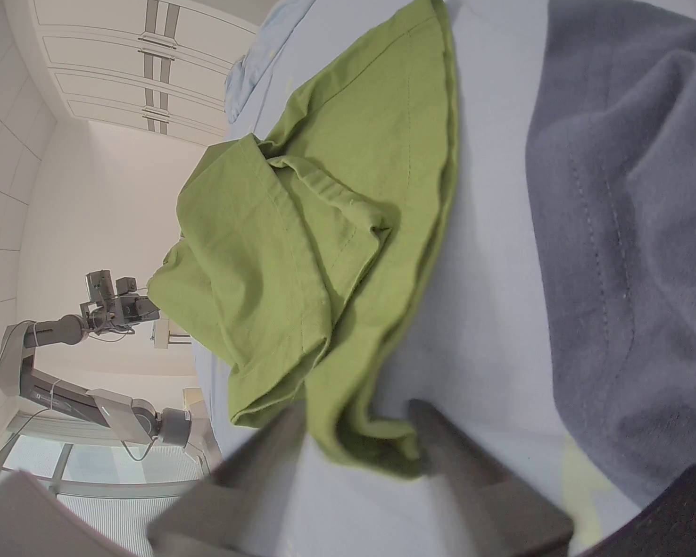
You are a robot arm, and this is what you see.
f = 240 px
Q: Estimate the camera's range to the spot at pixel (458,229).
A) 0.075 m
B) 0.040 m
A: A
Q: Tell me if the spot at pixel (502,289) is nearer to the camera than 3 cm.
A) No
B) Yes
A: A
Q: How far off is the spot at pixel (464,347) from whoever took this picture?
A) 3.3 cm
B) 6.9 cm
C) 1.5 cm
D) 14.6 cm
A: B
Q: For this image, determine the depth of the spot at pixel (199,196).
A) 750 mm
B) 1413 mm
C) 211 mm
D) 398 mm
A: C
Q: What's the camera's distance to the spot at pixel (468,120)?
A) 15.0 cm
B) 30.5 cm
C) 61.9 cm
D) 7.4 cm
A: D
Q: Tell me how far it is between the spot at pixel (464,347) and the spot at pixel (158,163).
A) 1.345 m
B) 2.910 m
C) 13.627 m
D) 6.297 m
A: B
